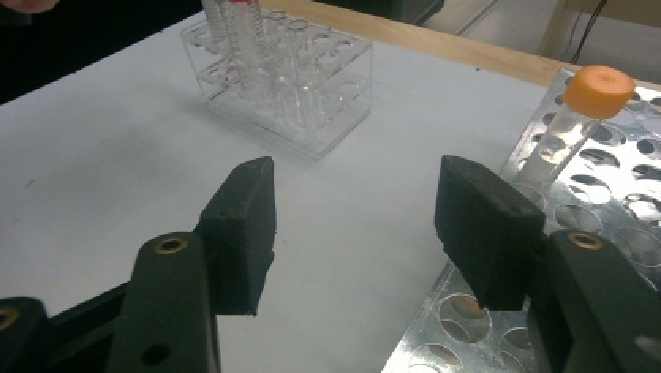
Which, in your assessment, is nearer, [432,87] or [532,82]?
[432,87]

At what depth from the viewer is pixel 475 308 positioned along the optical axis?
0.430 ft

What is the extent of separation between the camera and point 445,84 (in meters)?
0.356

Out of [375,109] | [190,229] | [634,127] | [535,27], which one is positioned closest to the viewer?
[634,127]

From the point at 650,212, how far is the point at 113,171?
364mm

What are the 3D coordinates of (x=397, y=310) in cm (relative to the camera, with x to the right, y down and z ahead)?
(4.0, 7.5, 20.6)

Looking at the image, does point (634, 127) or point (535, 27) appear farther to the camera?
point (535, 27)

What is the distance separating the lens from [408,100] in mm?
342

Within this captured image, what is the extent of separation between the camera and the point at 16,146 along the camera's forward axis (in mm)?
326

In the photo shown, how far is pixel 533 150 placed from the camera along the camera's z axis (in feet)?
0.563

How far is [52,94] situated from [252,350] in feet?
1.254

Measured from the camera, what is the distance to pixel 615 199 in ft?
0.525

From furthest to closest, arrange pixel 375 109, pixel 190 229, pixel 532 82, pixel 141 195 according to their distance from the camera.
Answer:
pixel 532 82
pixel 375 109
pixel 141 195
pixel 190 229

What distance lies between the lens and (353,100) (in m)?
0.310

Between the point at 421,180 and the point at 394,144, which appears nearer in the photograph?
the point at 421,180

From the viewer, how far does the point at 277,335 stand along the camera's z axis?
7.88 inches

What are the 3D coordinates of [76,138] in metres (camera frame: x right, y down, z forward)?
(-0.245, -0.047, 0.330)

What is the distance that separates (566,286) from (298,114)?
0.236 meters

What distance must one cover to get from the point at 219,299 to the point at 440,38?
0.478m

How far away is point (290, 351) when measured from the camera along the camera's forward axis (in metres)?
0.194

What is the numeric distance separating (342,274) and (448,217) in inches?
5.46

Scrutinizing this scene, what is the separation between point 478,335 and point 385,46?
1.200 feet

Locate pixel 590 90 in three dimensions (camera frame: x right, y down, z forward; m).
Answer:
(0.099, -0.036, 0.130)
